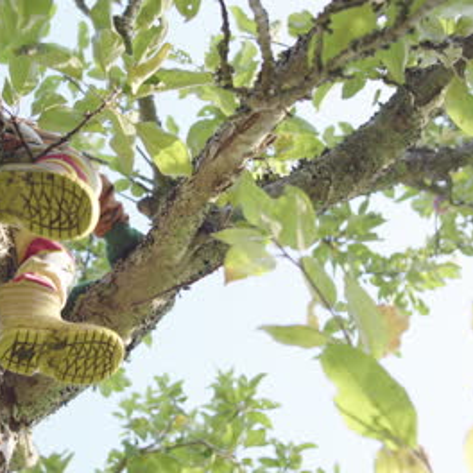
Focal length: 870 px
A straight line from the yellow rubber boot at (x=45, y=323) to the boot sole at (x=27, y=201) would be 0.2 metres long.
The estimated depth of the yellow rubber boot at (x=45, y=323) from the camera is 1.3 metres.
From the lens, the boot sole at (x=27, y=201) is about 1.2 metres away.
